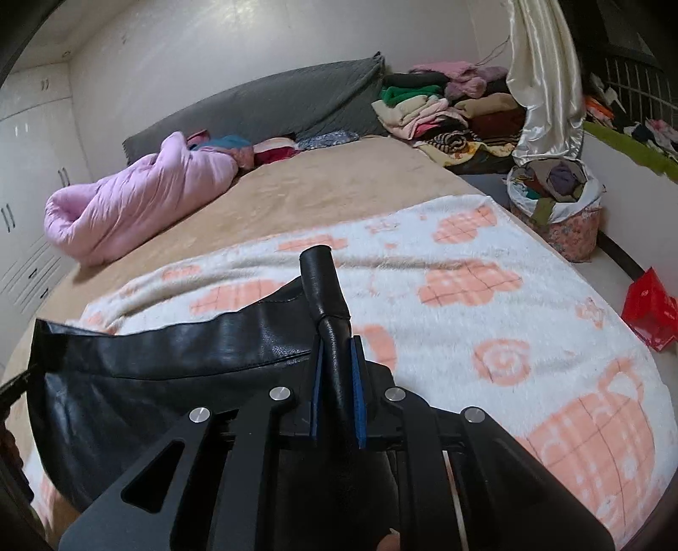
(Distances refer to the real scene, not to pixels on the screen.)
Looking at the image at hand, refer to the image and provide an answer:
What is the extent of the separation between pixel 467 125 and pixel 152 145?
227.0 cm

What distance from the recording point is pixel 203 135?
1.477 metres

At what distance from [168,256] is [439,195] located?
0.729 m

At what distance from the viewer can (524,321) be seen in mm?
242

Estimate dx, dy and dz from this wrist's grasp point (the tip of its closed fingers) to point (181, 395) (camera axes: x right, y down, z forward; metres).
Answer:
(-0.136, 0.064, 0.049)

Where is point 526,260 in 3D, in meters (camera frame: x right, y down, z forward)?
(0.290, -0.027, 0.321)

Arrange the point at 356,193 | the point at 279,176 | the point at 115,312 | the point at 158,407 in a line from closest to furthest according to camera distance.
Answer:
the point at 158,407, the point at 115,312, the point at 356,193, the point at 279,176

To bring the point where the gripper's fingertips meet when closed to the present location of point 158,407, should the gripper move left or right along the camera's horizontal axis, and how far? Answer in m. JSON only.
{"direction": "left", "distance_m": 0.161}

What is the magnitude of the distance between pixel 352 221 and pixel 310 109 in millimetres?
1443

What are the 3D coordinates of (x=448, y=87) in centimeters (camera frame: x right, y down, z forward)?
(63.3, -108.6, 107.7)

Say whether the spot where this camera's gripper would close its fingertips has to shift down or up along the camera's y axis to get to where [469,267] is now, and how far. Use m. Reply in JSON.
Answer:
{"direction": "up", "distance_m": 0.052}

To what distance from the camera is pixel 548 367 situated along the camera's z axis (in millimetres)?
189

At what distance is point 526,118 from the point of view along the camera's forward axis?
1002 millimetres

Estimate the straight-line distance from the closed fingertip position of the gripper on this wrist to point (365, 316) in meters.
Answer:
0.184

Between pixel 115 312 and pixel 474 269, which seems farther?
pixel 115 312

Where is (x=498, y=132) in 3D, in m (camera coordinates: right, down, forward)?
(0.926, -0.839, 1.107)

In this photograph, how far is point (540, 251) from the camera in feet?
1.088

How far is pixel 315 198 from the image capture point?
0.693 m

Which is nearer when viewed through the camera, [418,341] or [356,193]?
[418,341]

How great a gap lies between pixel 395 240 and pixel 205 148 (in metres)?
1.122

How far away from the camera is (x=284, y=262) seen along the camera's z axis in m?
0.433

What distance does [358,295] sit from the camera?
34.2 cm

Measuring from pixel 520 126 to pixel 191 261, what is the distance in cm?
176.5

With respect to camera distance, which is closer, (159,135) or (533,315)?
(533,315)

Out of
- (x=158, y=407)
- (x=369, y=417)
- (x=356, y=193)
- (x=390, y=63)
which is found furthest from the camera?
(x=390, y=63)

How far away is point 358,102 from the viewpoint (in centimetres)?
148.6

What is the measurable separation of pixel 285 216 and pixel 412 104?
1079 millimetres
